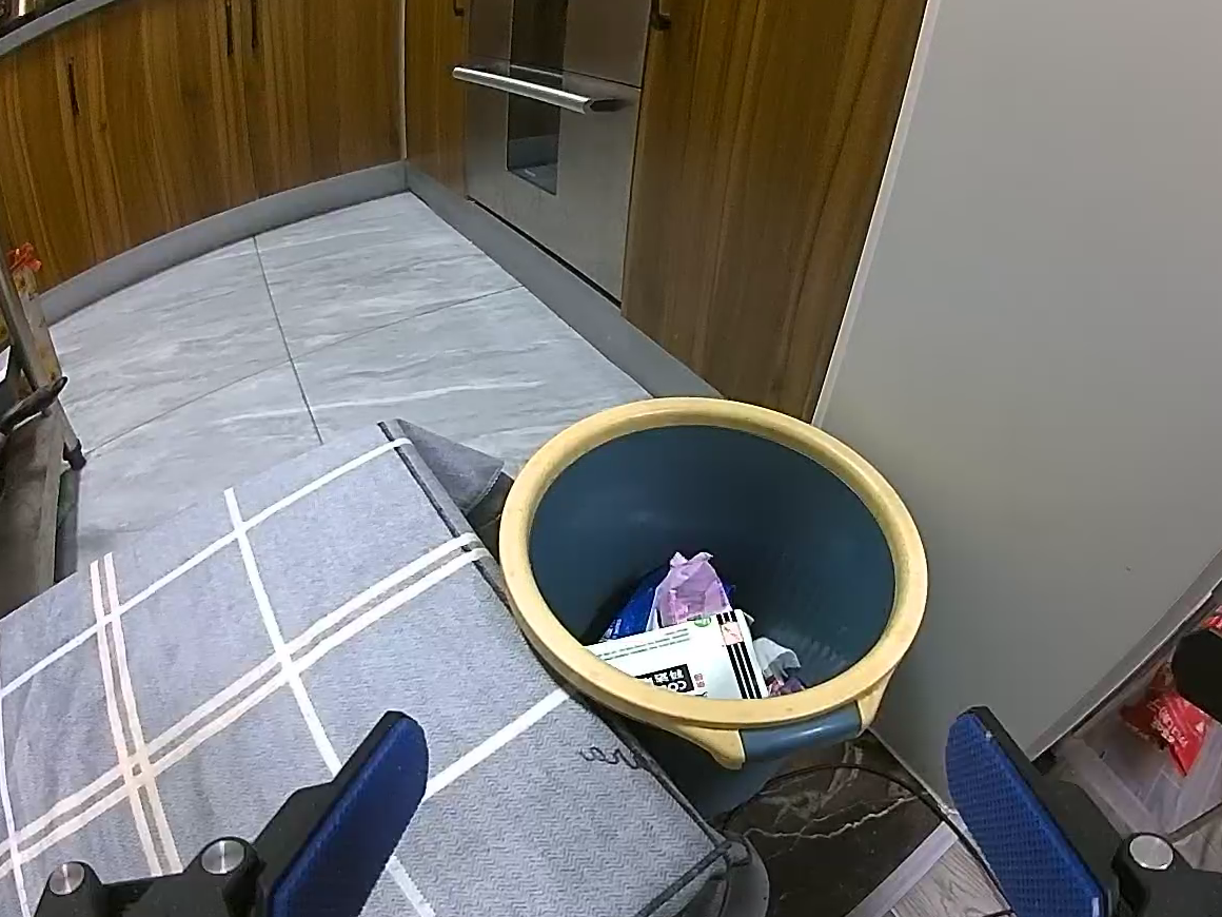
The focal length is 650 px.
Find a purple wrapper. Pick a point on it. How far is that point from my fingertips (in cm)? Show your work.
Where the fingertips would meet: pixel (685, 711), depth ≈ 13.1 cm
Purple wrapper: pixel (691, 584), depth ≈ 47.8 cm
Ahead = object depth - fingertip depth = 47.8 - 13.1 = 34.7 cm
Right of the fingertips ≈ 0.4 cm
Down from the fingertips ≈ -0.4 cm
Total distance = √(ahead² + right² + down²) = √(34.7² + 0.4² + (-0.4)²) = 34.7 cm
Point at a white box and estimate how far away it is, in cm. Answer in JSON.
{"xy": [687, 658], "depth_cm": 45.3}
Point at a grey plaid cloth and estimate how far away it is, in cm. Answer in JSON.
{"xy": [273, 695], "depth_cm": 30.4}
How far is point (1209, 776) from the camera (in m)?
0.489
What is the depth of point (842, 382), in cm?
46.1
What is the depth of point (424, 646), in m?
0.341
